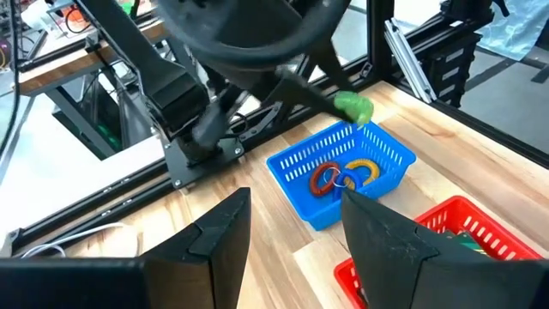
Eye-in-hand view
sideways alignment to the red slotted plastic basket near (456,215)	17.6 centimetres right
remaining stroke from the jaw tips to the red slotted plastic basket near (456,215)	15.1 centimetres
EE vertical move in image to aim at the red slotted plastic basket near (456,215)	Down
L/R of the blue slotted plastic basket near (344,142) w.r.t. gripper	Right
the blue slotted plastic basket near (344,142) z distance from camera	41.5 centimetres
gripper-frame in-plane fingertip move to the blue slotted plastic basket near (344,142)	9.0 centimetres right, 6.7 centimetres down
